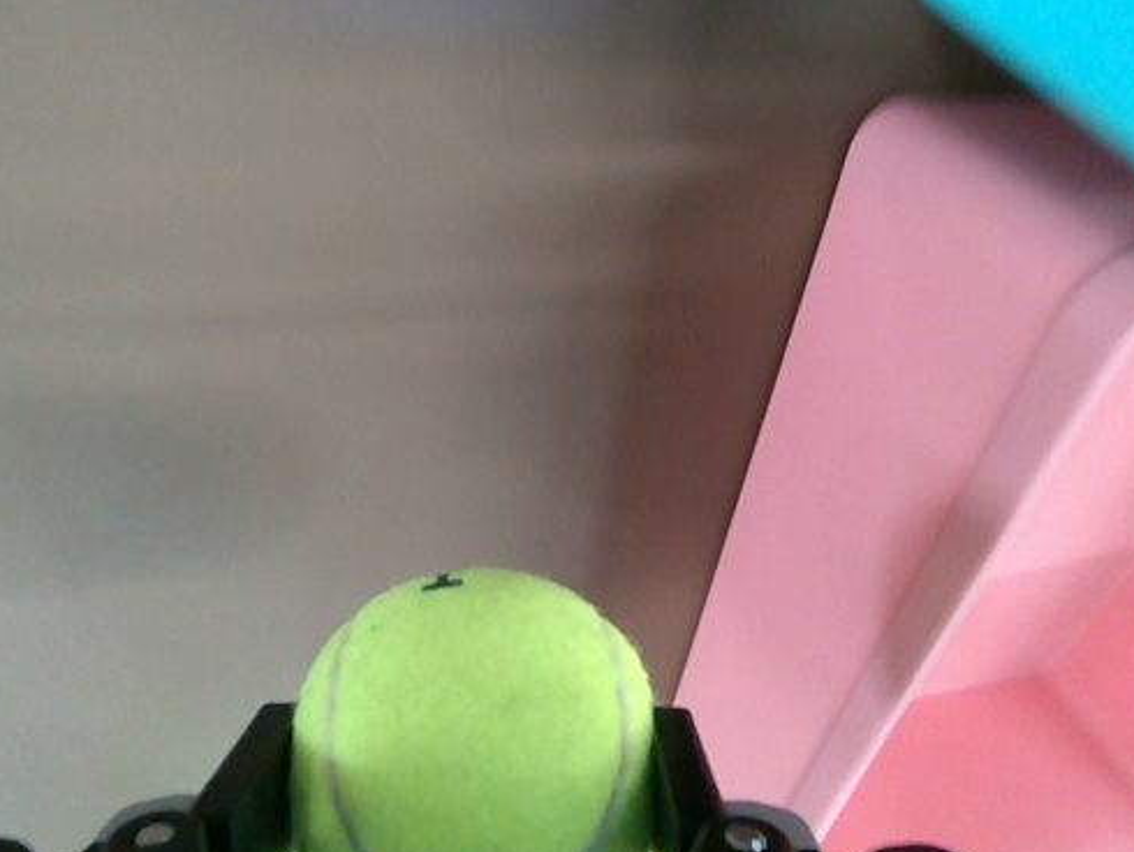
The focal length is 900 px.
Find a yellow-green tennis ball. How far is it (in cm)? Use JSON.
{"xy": [470, 758], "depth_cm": 12.1}
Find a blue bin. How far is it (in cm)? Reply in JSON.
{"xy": [1114, 5], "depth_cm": 14.2}
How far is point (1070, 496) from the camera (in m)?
0.342
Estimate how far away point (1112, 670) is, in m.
0.413
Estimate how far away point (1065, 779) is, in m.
0.399
